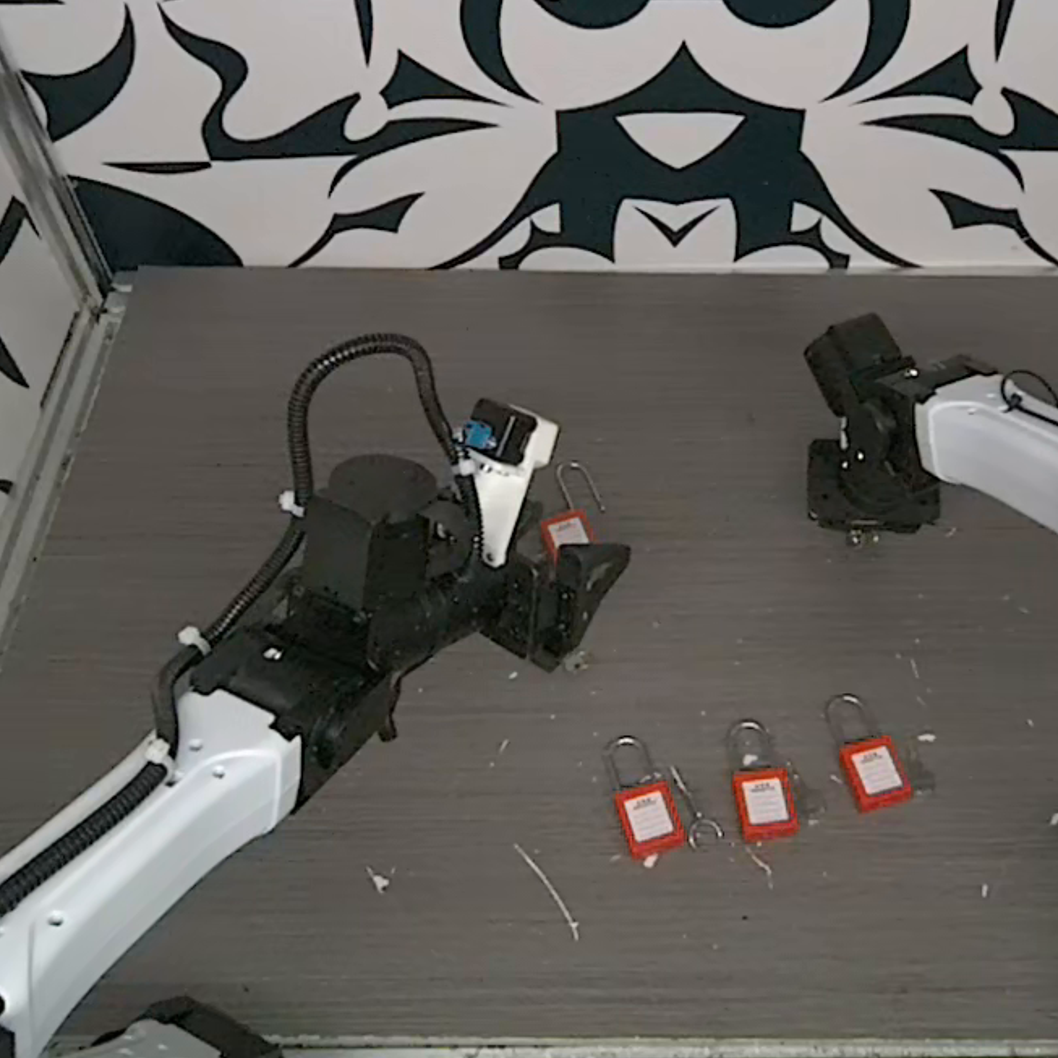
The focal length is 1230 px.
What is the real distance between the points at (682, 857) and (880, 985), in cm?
15.4
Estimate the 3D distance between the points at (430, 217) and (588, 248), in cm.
16.6
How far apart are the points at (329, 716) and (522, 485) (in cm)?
18.3
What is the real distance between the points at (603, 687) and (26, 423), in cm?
64.1
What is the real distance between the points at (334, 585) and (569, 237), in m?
0.69
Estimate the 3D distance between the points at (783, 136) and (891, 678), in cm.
51.9
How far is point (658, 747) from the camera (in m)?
0.93
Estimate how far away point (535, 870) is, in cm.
86.7
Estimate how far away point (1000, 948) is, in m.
0.85
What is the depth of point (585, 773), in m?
0.91
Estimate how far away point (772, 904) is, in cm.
85.3
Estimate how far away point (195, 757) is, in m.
0.55
